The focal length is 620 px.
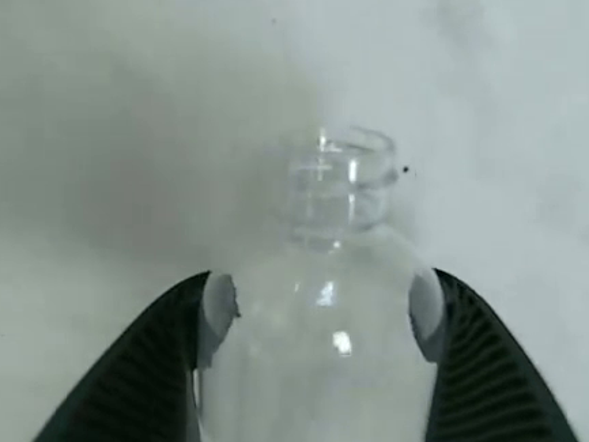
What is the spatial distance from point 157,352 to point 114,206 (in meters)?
0.041

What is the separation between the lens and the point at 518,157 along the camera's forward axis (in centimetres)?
12.0

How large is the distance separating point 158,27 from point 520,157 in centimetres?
7.4

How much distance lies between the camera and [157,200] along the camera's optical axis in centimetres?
13.4

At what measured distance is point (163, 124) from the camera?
12.5cm

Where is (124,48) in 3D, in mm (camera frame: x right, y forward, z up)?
(-32, 119, 33)

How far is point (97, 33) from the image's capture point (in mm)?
118

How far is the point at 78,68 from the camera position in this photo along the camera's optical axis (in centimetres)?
12.2

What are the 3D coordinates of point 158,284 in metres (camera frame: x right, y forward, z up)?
(-0.031, 0.144, -0.015)

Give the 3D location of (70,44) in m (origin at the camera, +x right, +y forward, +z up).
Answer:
(-0.043, 0.120, 0.034)

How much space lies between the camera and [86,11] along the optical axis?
11.6cm

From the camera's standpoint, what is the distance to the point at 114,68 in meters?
0.121

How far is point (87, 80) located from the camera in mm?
123

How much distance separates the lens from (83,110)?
12.6cm
